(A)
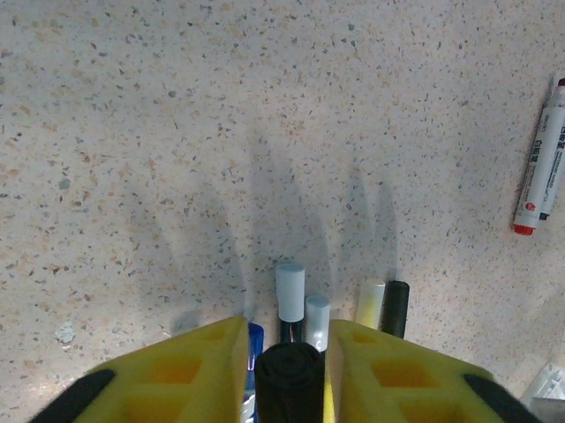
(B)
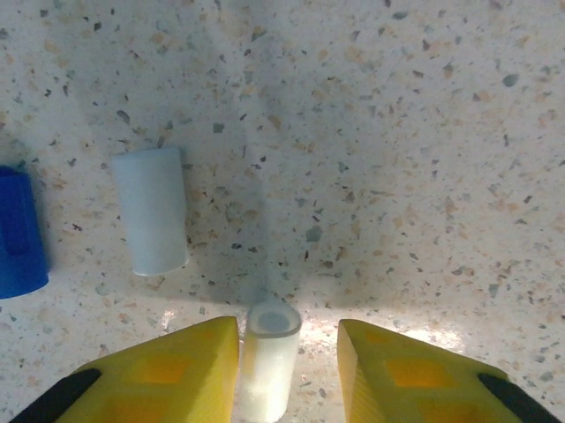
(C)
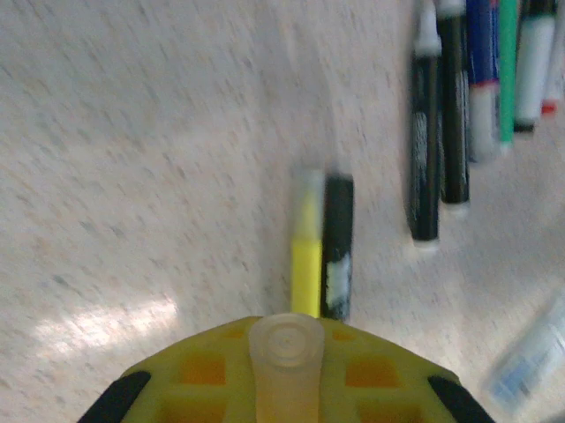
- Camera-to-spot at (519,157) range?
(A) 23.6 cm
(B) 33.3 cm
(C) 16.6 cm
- A
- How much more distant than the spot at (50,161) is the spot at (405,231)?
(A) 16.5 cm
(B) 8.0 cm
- B
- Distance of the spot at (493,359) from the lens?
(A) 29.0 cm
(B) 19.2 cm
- A
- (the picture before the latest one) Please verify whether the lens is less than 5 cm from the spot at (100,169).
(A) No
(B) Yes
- A
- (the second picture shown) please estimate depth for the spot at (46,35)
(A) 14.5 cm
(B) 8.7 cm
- B
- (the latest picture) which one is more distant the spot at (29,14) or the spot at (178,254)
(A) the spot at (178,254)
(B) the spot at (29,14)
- A
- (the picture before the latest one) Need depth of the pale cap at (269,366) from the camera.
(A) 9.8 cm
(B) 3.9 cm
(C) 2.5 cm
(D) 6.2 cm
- A
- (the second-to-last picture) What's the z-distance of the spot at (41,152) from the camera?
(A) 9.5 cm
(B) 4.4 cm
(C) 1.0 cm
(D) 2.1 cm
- A
